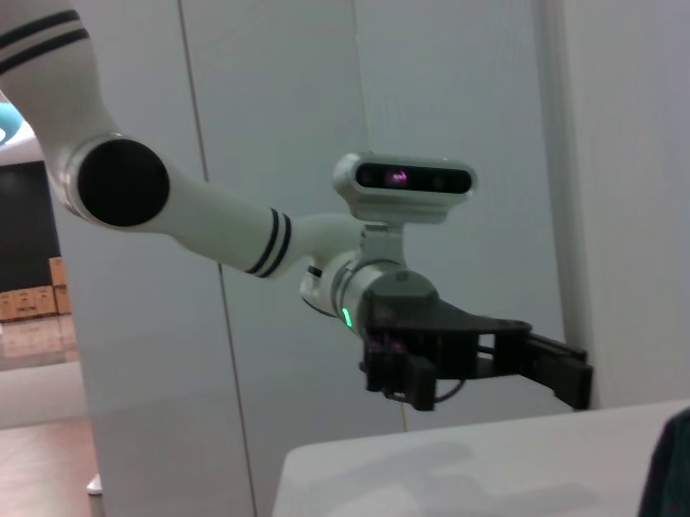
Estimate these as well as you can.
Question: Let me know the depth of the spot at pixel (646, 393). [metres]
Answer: 1.23 m

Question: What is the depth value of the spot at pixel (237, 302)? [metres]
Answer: 1.65 m

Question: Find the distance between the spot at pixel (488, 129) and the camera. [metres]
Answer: 1.50 m

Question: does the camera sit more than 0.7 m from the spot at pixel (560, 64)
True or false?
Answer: True

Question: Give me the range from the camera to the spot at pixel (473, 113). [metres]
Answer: 1.51 m

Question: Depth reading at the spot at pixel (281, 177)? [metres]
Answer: 1.62 m

